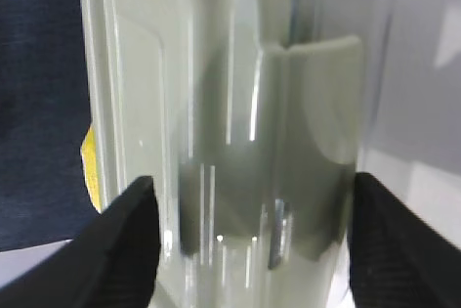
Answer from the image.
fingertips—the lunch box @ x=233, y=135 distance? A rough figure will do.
About 1 in.
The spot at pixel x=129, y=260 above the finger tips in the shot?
No.
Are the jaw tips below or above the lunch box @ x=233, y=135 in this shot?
Below.
